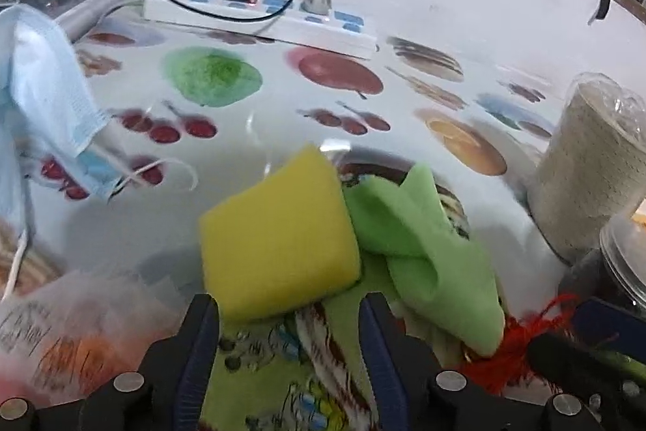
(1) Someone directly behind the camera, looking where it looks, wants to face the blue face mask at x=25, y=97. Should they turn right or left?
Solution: Left.
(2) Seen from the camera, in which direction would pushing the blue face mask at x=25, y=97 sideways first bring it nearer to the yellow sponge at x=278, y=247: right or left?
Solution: Right.
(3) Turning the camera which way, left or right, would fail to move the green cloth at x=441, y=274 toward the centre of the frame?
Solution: Left.
